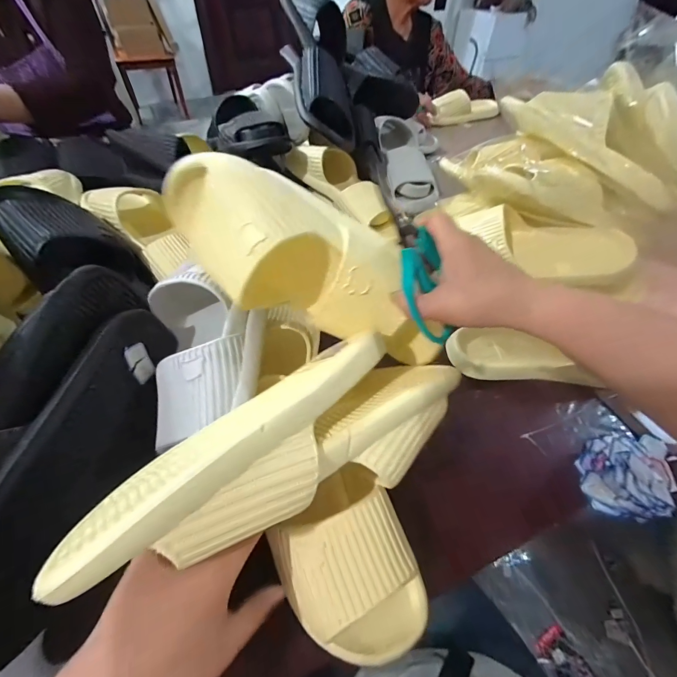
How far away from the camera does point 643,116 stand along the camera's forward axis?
0.38 metres

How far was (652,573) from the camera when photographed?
875 mm

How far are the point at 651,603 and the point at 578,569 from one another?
186mm

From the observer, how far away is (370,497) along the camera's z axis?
259mm

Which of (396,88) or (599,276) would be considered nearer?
(599,276)

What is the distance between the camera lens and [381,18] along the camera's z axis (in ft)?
3.33

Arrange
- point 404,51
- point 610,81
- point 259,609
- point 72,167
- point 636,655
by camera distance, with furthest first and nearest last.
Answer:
point 404,51 > point 636,655 > point 72,167 > point 610,81 > point 259,609

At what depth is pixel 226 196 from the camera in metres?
0.27

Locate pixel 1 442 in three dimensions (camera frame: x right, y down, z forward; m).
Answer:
(-0.239, 0.073, 0.239)

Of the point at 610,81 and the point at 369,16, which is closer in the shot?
the point at 610,81

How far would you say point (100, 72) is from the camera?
0.80m

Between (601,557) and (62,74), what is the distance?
1.79m

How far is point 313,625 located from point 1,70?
1087 millimetres

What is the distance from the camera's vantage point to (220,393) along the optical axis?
11.52 inches

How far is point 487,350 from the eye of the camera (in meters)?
0.43

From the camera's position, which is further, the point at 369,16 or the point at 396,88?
the point at 369,16

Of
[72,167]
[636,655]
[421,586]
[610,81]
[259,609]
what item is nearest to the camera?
[259,609]

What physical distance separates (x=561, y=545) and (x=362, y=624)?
38.26 inches

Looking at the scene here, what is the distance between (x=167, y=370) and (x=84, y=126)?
0.85 meters

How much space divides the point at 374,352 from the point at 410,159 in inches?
21.61

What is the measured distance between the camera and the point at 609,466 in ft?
1.02

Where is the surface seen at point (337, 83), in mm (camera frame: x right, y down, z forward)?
(-2, -413, 547)

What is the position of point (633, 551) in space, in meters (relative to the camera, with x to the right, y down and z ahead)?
(0.796, 0.574, 0.910)
